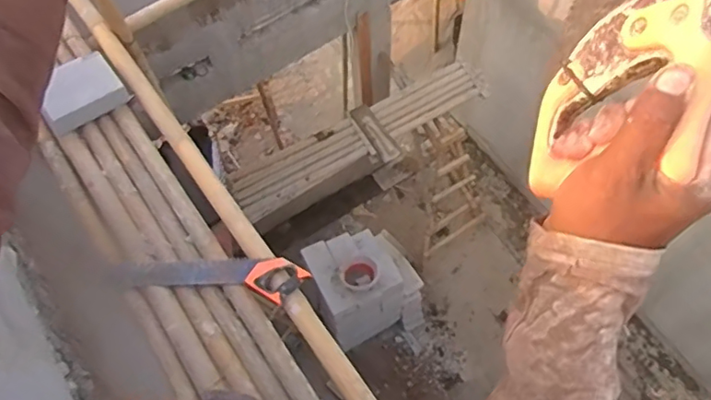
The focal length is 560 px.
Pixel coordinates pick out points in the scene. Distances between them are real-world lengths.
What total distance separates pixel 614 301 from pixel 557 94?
0.468ft

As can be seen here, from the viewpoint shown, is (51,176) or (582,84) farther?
(51,176)

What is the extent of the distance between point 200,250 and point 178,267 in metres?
0.09

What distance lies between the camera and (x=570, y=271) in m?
0.31

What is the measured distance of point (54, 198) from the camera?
175.2 cm

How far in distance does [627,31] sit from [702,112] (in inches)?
2.75

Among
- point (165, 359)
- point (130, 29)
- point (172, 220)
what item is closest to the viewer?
point (165, 359)

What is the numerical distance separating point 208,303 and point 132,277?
0.699ft

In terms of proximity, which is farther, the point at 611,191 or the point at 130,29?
the point at 130,29

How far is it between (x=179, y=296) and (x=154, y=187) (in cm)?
37.2

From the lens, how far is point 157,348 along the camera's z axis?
4.738ft

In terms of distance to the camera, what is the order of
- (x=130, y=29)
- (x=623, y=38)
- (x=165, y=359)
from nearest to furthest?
(x=623, y=38)
(x=165, y=359)
(x=130, y=29)

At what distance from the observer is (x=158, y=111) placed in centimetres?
178.2

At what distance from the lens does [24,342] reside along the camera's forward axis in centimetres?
141.9

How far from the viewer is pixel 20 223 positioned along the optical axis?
1728 millimetres

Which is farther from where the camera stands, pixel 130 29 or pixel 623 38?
pixel 130 29

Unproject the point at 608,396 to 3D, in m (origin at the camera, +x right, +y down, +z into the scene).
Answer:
(0.143, 0.111, 0.319)

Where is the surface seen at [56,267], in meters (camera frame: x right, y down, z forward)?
(-0.911, 0.206, 1.721)

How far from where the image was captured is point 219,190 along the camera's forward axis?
1.63m

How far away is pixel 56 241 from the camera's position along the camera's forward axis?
172.9 centimetres

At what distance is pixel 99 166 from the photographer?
1.71 metres

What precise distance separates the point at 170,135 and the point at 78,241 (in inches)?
16.69

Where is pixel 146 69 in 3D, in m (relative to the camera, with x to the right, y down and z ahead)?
(-0.775, -0.484, 2.098)
